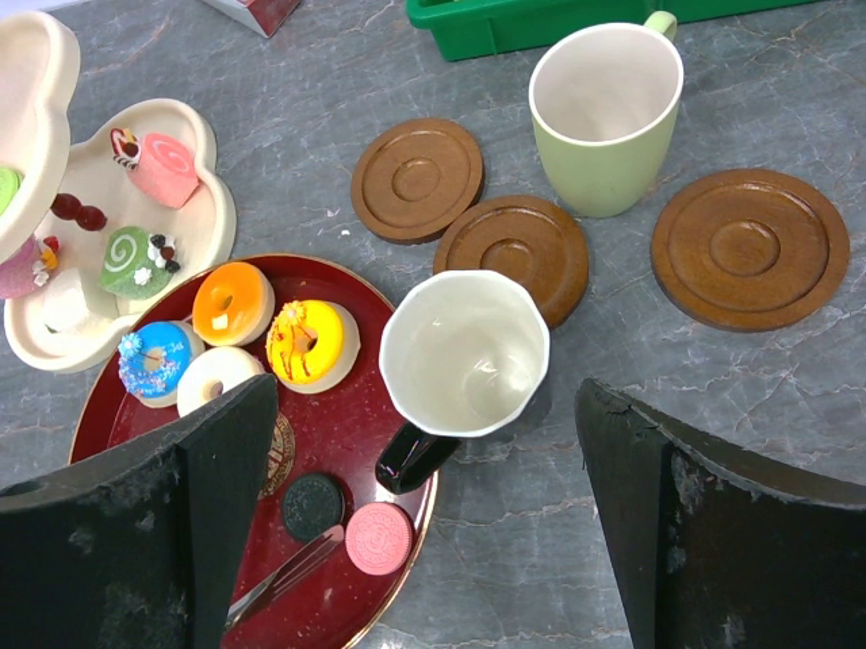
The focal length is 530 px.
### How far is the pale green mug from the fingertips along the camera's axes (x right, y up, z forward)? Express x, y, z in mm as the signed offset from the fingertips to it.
(113, 168, 184)

